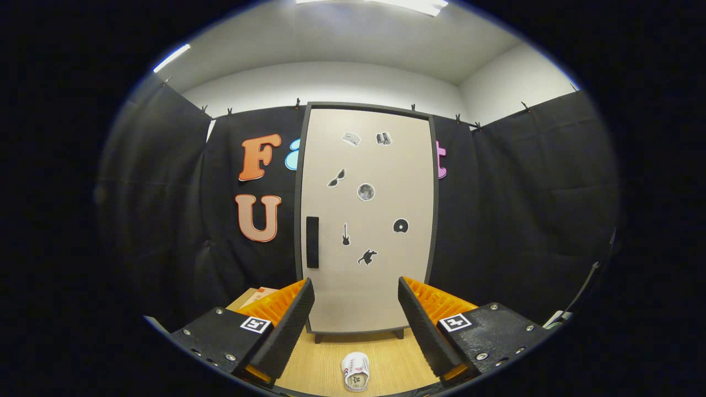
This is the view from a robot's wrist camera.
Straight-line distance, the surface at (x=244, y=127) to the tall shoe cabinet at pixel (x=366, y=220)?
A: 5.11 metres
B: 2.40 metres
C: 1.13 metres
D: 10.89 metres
C
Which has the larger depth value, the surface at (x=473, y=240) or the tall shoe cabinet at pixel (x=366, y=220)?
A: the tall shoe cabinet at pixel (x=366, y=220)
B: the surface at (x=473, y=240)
B
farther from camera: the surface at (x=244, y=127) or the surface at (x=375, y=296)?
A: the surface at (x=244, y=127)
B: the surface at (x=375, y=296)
A
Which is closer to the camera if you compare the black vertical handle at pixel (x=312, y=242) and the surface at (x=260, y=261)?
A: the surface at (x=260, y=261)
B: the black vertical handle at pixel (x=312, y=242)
B
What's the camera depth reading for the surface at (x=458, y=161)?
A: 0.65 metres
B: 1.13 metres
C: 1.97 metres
B
